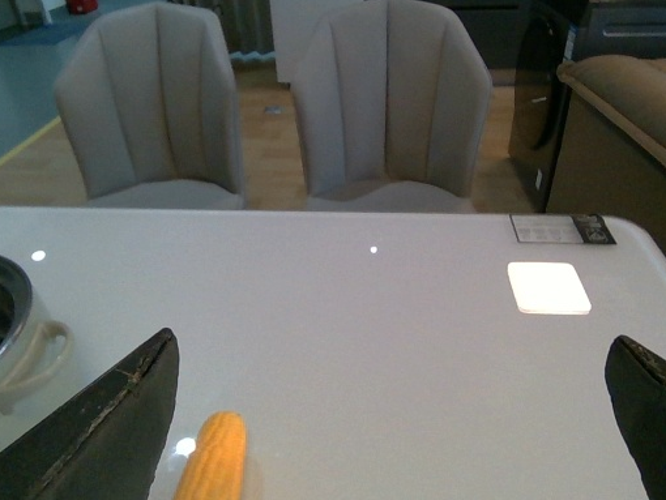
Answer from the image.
Q1. Is pixel column 119, row 490 nearer than 0.1 meters to the camera or not?
A1. yes

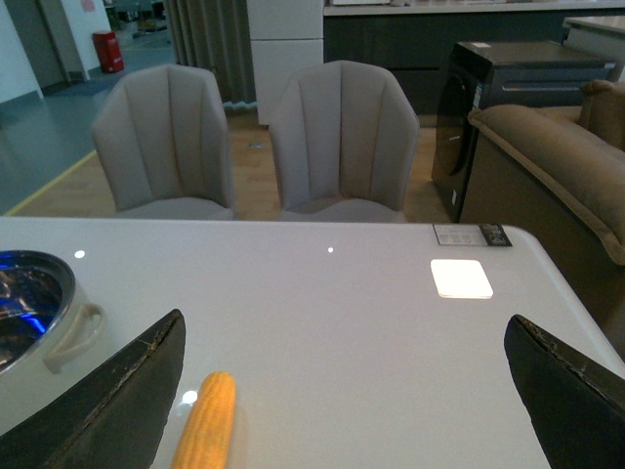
Q2. Is pixel column 391, row 191 nearer than 0.65 meters to the camera or not?
A2. no

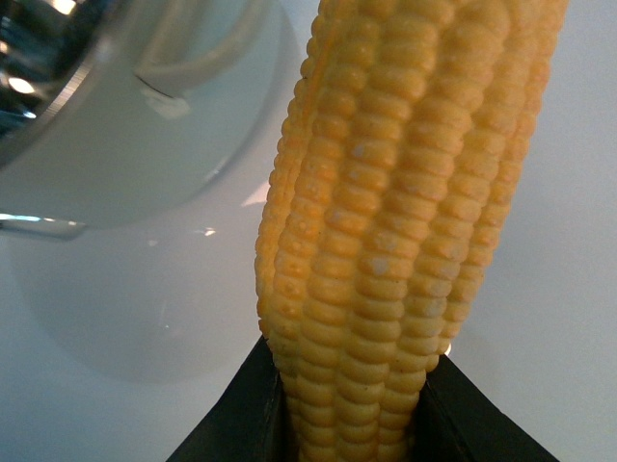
Q3. Is pixel column 344, row 397 nearer than 0.04 meters to the camera or not?
A3. no

